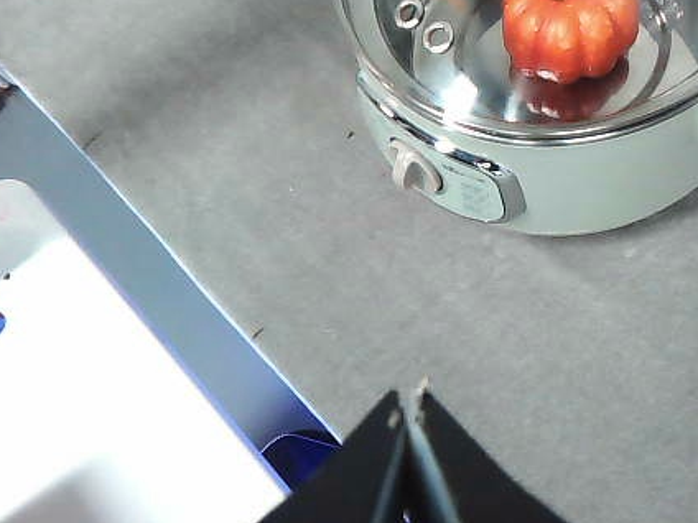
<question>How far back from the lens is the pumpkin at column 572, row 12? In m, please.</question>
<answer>0.405m</answer>
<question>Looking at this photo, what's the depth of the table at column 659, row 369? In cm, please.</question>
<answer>42.8cm</answer>
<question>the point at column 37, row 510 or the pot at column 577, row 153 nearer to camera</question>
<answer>The pot at column 577, row 153</answer>
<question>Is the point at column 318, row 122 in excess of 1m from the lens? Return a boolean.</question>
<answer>False</answer>
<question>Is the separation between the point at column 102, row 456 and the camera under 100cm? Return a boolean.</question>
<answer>True</answer>
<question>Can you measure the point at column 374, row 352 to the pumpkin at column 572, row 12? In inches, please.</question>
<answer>9.3in</answer>
